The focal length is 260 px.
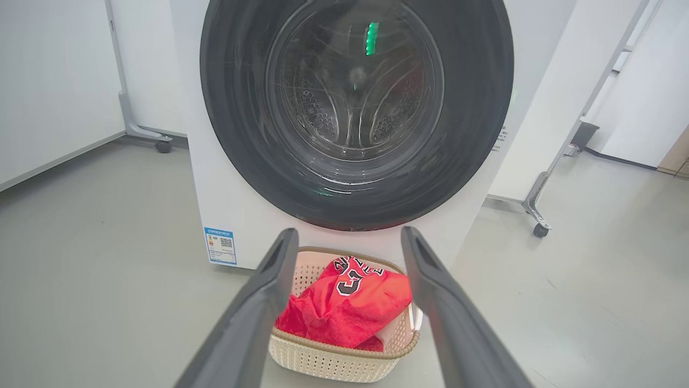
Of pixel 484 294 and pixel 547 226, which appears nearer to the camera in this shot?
pixel 484 294

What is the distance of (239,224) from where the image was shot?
0.595 m

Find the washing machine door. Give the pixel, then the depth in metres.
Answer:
(237, 108), 0.441 metres

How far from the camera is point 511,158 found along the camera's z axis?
1.090m

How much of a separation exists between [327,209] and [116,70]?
1045 mm

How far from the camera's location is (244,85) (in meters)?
0.430

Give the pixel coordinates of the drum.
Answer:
[322,115]

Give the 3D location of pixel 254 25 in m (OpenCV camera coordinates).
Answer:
(-0.139, -0.274, 0.388)

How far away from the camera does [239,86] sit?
0.428 m

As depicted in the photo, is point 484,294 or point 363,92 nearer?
point 363,92

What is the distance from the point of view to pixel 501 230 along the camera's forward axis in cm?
101.5

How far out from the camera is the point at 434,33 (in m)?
0.388

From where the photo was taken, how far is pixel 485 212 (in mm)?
1119

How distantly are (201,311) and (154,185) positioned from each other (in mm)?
526

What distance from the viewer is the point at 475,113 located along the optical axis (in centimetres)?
41.8

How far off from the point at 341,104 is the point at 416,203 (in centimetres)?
23.3

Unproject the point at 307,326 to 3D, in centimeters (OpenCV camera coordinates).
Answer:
(-6.7, 20.5, 45.1)

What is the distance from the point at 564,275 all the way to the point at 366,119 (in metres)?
0.867

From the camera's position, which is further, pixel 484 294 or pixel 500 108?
pixel 484 294
